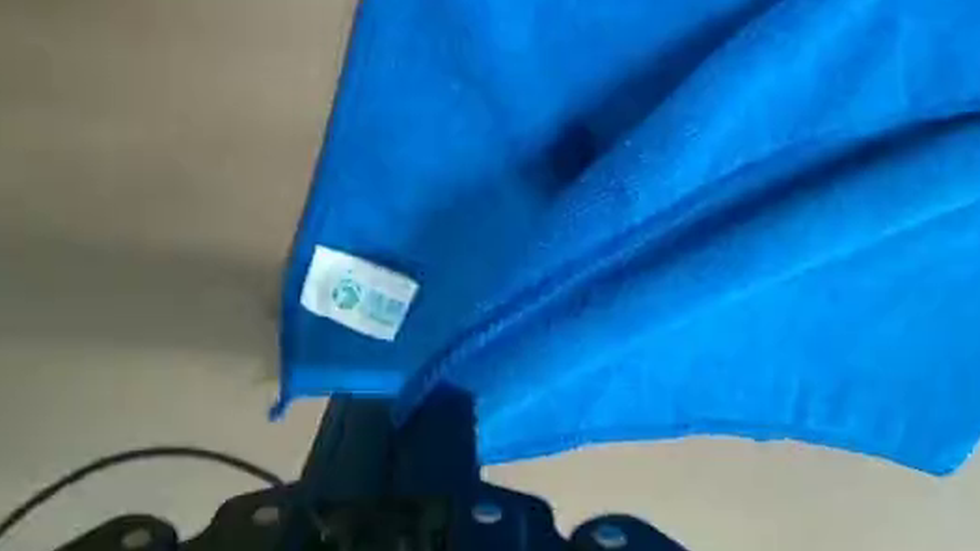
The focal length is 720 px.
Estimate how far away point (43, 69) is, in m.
0.181
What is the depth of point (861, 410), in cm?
33.4
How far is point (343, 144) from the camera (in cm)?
21.1
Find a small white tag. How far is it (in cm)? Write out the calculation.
Pixel: (362, 293)
Endpoints: (307, 274), (407, 314)
Apparent span = sqrt((407 - 307)**2 + (314 - 274)**2) = 108 px
Real span ~ 3.6 cm
Distance from the camera = focal length * real span / apparent span = 720 * 3.6 / 108 = 24.0 cm
